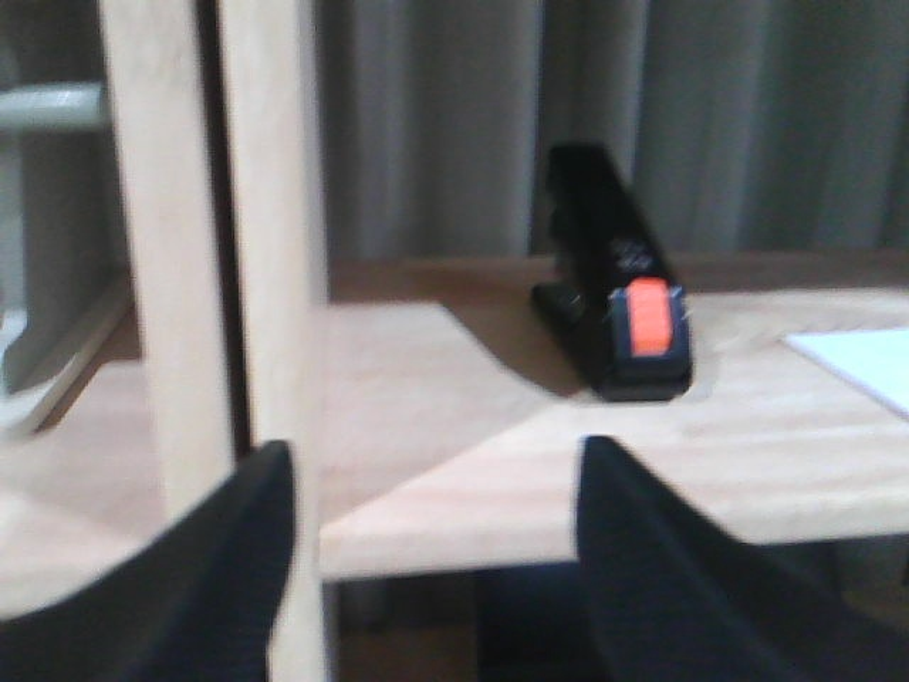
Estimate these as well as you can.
Input: How close are the fingertips to the vertical wooden post near column 172, row 216, distance-wise (centimetres)? Just the number.
Output: 9.9
Input: the paper near column 858, row 361 or the stapler near column 625, row 307 closer to fingers
Output: stapler
